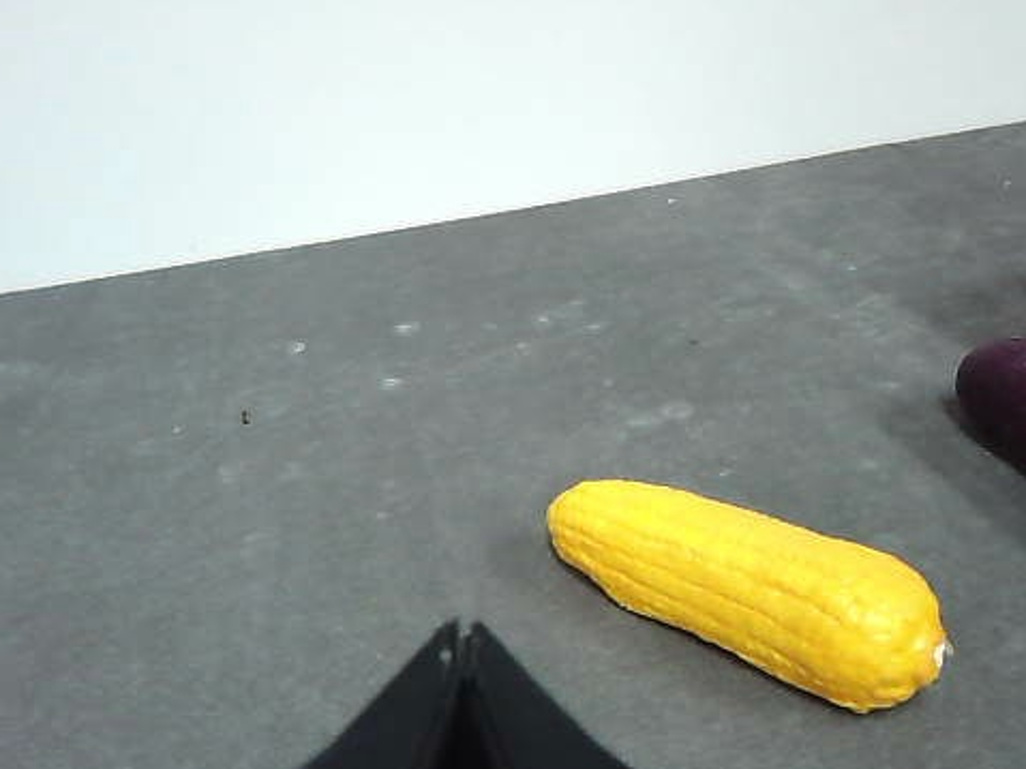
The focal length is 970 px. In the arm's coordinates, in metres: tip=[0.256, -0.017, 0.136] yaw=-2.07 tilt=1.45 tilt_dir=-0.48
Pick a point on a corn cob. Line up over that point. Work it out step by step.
Corn cob: pixel (744, 590)
Spot straight below the gripper: below the image
Error right in the image ≈ 0.073 m
Error up in the image ≈ 0.132 m
Image right, in the arm's axes = (cos(yaw), sin(yaw)) = (cos(-2.07), sin(-2.07)) = (-0.479, -0.878)
Image up, in the arm's axes = (-sin(yaw), cos(yaw)) = (0.878, -0.479)
Move = error right × image right + error up × image up = 0.073 × (-0.479, -0.878) + 0.132 × (0.878, -0.479) = (0.081, -0.127) m
Goal = tip + move = (0.256, -0.017) + (0.081, -0.127) = (0.337, -0.144) m
Length of the move = √(0.081² + (-0.127)²) = 0.151 m
Lined up before moving (within 0.02 m)? 0.151 ≥ 0.02, so no
